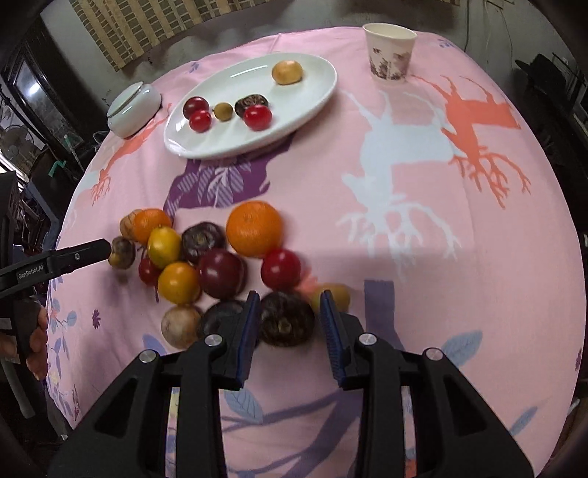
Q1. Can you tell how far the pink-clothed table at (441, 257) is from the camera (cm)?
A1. It's roughly 15.3 cm from the lens.

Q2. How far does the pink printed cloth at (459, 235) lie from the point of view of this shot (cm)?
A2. Close to 15.2 cm.

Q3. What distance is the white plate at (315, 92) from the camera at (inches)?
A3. Its depth is about 9.9 in.

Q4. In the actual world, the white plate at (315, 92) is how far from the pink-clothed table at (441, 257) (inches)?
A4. Around 9.8 in, point to point.

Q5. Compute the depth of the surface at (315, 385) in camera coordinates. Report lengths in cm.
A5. Depth: 14.4 cm.

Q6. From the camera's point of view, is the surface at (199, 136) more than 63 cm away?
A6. nope

